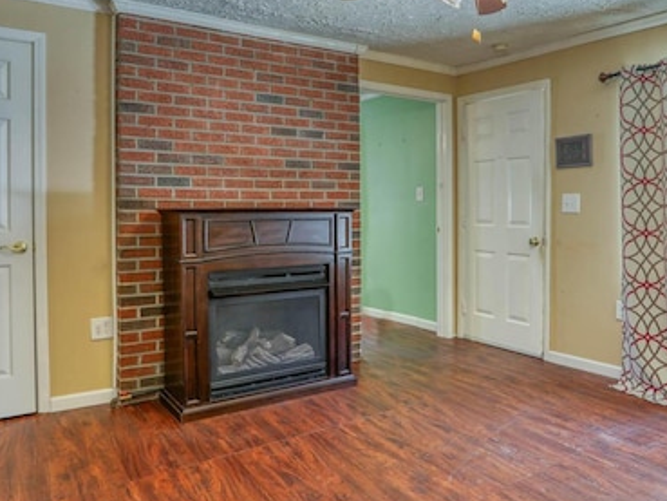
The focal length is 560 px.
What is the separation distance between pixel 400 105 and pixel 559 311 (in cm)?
228

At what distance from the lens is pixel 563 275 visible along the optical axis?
3.80 meters

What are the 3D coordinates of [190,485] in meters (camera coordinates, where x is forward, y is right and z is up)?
(2.27, -0.56, -0.92)

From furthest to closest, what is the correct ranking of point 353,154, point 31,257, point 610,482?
point 353,154 → point 31,257 → point 610,482

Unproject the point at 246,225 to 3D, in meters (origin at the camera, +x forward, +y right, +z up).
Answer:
(3.05, -0.47, 0.14)

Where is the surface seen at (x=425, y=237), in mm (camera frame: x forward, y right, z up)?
(4865, 812, 118)

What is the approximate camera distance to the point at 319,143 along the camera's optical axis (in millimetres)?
3762

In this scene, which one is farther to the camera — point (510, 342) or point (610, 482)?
point (510, 342)

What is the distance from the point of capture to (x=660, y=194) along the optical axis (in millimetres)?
3133

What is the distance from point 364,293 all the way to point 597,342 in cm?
247

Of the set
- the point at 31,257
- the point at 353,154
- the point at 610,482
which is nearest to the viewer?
the point at 610,482

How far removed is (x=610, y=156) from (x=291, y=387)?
242 centimetres

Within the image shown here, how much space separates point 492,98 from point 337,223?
175 cm

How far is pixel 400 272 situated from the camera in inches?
204

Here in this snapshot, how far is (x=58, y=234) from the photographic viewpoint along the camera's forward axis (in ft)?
9.75

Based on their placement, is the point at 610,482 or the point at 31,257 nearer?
the point at 610,482

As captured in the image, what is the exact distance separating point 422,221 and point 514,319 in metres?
1.21

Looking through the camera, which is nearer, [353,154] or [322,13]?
[322,13]

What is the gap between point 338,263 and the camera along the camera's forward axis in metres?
3.40

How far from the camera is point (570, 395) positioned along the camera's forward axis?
3.24 metres

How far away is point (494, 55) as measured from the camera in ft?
13.3

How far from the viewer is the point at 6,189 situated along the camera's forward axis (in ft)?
9.28

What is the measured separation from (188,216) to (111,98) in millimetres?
845
